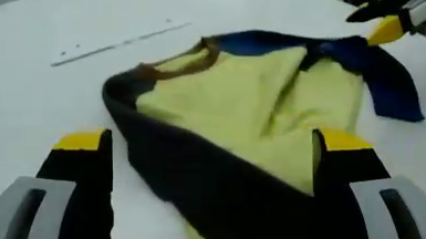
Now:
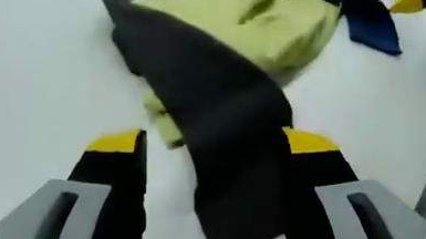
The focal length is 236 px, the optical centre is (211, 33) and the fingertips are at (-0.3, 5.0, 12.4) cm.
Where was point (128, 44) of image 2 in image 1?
[147, 167]
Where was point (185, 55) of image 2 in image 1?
[220, 191]
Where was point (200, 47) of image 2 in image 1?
[232, 174]
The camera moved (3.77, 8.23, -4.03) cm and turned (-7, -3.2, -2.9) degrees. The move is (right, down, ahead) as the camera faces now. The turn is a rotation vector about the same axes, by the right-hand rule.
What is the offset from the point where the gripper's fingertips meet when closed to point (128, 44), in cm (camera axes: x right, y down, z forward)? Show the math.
In image 1: (147, 167)
Lens distortion: too large to triangulate
Estimated depth ≈ 22.6 cm
Right of the camera ≈ -8.3 cm
Down from the camera ≈ 1.2 cm
From the fingertips = (right, down, depth) − fingertips = (-8.3, 1.2, 22.6) − (-0.3, 5.0, 12.4) = (-8.0, -3.8, 10.2) cm
Between the fingers? no
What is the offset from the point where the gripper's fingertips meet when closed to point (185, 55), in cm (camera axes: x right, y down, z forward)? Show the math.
In image 1: (220, 191)
Lens distortion: too large to triangulate
Estimated depth ≈ 19.9 cm
Right of the camera = (x − centre x) × depth ÷ focal length = (185 − 211) × 19.9 ÷ 236 = -2.2 cm
Down from the camera = (y − centre y) × depth ÷ focal length = (55 − 33) × 19.9 ÷ 236 = 1.9 cm
From the fingertips = (right, down, depth) − fingertips = (-2.2, 1.9, 19.9) − (-0.3, 5.0, 12.4) = (-1.9, -3.1, 7.5) cm
Between the fingers? no
